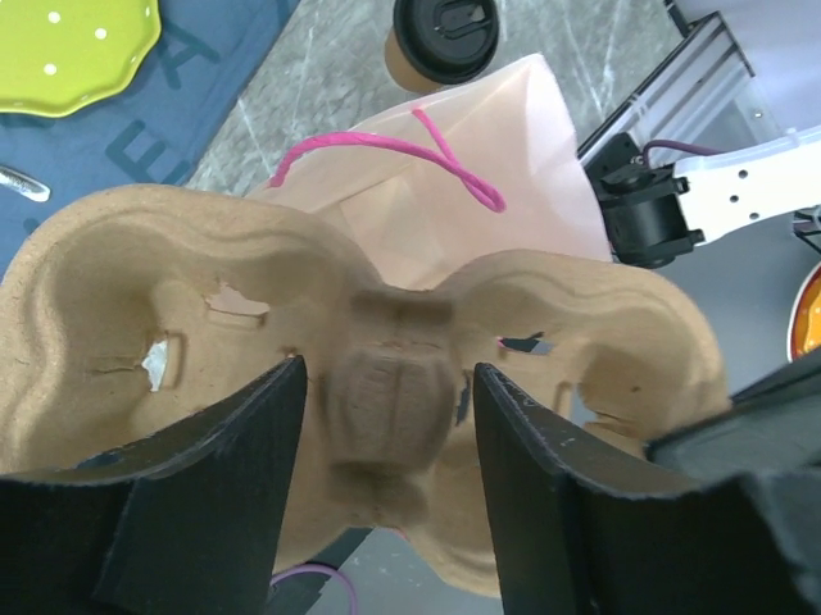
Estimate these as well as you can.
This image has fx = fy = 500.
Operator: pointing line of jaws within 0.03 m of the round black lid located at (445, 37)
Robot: no
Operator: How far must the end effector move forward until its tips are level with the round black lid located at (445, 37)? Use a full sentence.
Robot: The along-axis distance from the fingertips to the round black lid located at (445, 37) works out to 0.328 m.
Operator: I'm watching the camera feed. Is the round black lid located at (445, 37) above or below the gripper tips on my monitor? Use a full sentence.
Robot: In the image, the round black lid located at (445, 37) is above the gripper tips.
